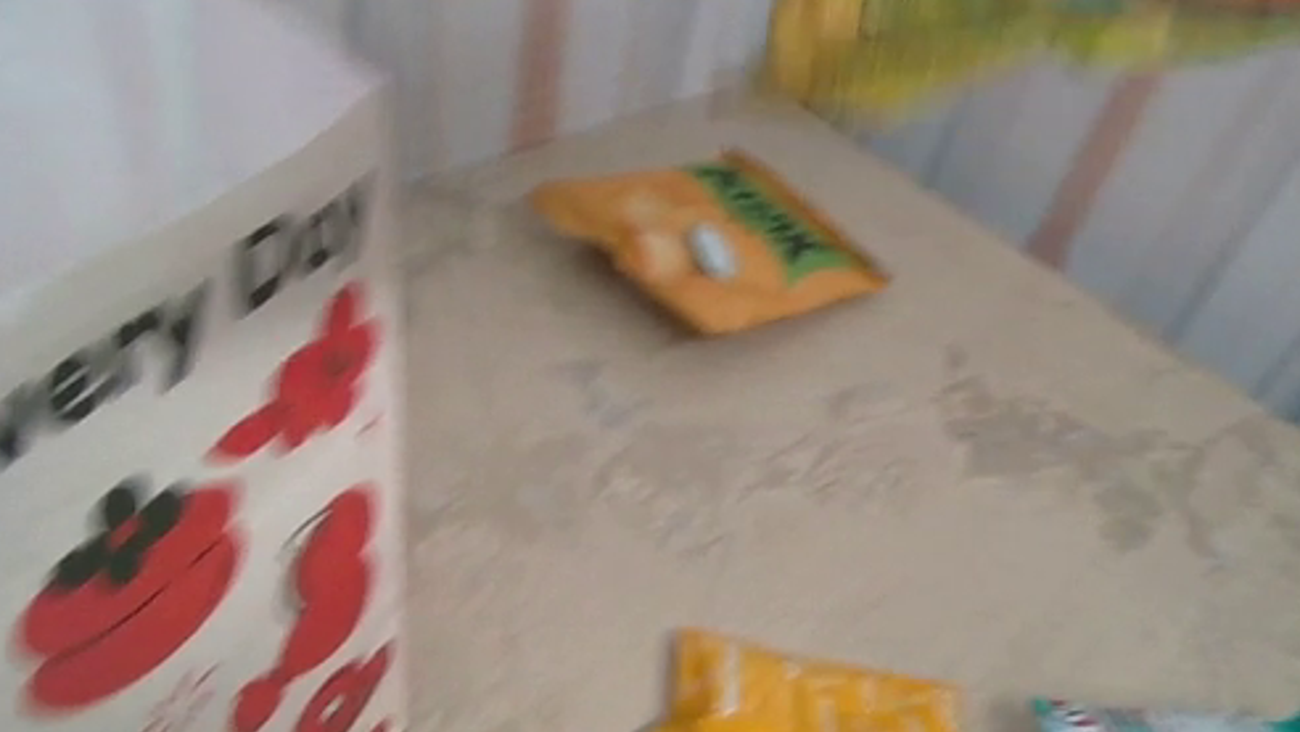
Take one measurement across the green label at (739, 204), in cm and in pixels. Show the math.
Physical size ≈ 11.0 cm
Endpoints: (692, 167), (821, 269)
Size in pixels = √((821 − 692)² + (269 − 167)²) = 164 px
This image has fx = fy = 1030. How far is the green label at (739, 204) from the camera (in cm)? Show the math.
Distance = focal length × physical size ÷ size in pixels = 1030 × 11.0 ÷ 164 = 69.1 cm
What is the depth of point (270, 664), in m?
0.28
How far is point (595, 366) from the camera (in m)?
0.57
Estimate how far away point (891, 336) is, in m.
0.66
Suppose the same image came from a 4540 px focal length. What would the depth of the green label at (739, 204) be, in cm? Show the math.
Distance = focal length × physical size ÷ size in pixels = 4540 × 11.0 ÷ 164 = 304.5 cm
